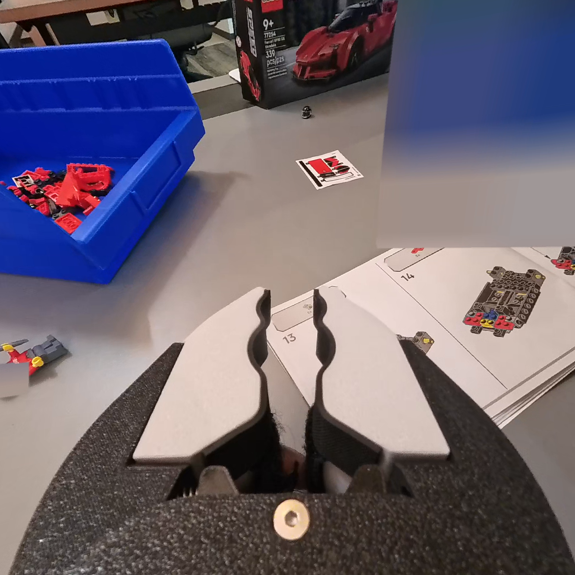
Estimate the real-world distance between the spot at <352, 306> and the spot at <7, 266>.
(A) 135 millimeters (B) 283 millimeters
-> (B) 283 millimeters
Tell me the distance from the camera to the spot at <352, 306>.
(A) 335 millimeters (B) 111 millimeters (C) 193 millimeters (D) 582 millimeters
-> (B) 111 millimeters
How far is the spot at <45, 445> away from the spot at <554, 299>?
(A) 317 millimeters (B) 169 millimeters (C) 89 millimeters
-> (A) 317 millimeters
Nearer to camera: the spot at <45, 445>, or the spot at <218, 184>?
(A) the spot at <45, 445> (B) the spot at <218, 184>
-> (A) the spot at <45, 445>
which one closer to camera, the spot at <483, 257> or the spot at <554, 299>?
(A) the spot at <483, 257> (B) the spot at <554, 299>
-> (B) the spot at <554, 299>
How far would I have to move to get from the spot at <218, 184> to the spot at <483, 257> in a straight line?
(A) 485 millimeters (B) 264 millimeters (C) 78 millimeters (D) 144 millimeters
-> (B) 264 millimeters
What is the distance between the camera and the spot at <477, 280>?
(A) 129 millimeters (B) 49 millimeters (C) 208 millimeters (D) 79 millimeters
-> (C) 208 millimeters
